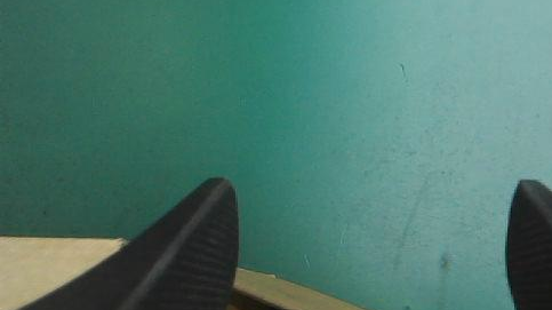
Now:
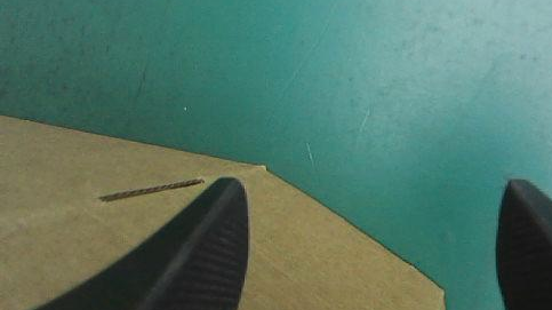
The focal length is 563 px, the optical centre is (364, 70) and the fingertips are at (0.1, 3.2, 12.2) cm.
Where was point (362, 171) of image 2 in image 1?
[345, 267]
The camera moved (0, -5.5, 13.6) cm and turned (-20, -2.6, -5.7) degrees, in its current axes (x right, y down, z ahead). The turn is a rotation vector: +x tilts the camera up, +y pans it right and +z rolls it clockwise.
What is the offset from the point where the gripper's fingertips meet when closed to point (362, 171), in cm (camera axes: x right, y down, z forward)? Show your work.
Same point in image 1: (345, 267)
Lens distortion: small
With the camera's turn undone = (345, 267) rotated by (20, 2.6, 5.7) degrees = (362, 62)
Shift in y = 62 − 171 = -109 px
Pixels from centre = 62 − 70 = -8 px
Depth = (focal length × move down − pixels from centre × move ahead) / shift = (563 × (-5.5) − (-8) × 13.6) / (-109) = (-3096.5 − (-108.8)) / (-109) = -2987.7 / (-109) = 27.4 cm
Right of the camera = (x − centre x) × depth / focal length = (362 − 364) × 27.4 / 563 = -0.1 cm
Down from the camera = (y − centre y) × depth / focal length = (171 − 70) × 27.4 / 563 = 4.9 cm
Offset = (right, down, depth) − fingertips = (-0.1, 4.9, 27.4) − (0.1, 3.2, 12.2) = (-0.2, 1.7, 15.2) cm
Between the fingers? no
